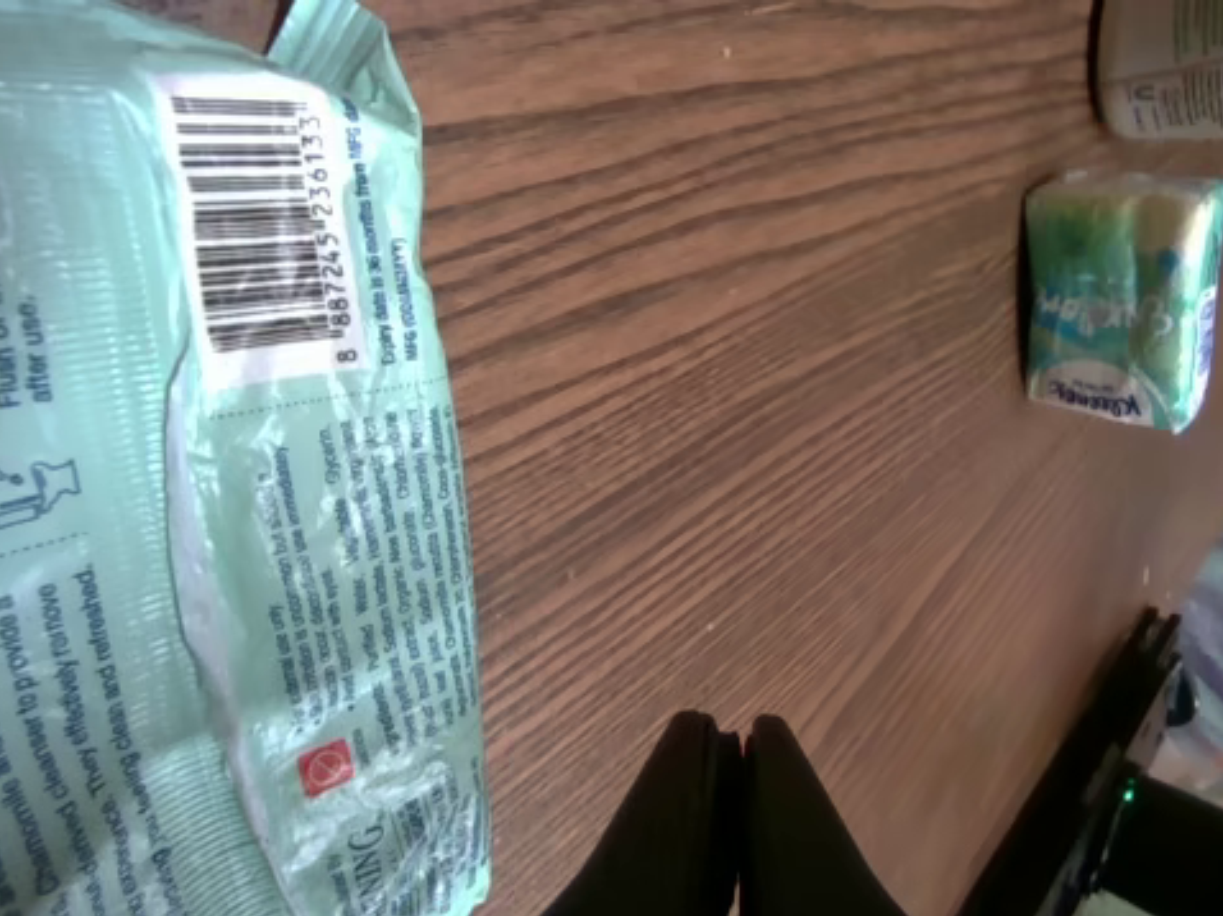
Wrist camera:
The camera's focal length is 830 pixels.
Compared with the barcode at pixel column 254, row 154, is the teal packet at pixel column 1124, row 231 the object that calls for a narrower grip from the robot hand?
no
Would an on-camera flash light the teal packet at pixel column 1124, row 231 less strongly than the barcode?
yes
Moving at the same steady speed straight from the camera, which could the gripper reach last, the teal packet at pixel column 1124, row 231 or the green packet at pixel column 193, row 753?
the teal packet
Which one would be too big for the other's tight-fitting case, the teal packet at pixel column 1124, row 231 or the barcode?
the teal packet
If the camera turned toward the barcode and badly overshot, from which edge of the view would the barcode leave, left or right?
right
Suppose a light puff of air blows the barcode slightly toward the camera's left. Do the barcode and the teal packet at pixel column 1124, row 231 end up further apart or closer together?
further apart
